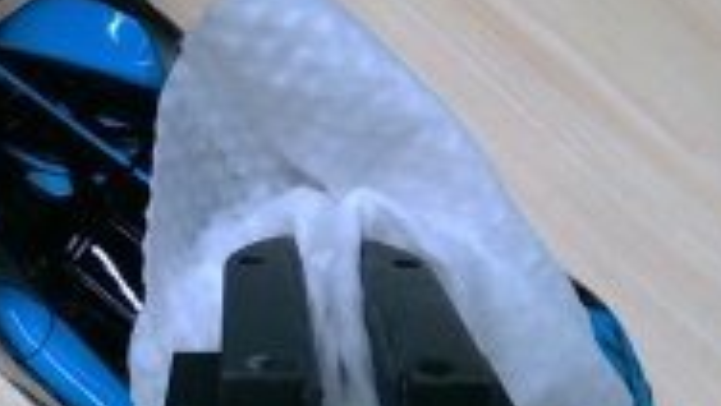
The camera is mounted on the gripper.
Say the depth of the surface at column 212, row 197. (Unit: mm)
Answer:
117
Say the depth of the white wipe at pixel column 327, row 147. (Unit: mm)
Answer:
120
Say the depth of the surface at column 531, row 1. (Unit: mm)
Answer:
200
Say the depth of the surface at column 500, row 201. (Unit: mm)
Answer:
118
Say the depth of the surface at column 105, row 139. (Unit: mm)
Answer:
140
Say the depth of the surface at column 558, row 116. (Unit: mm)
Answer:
181
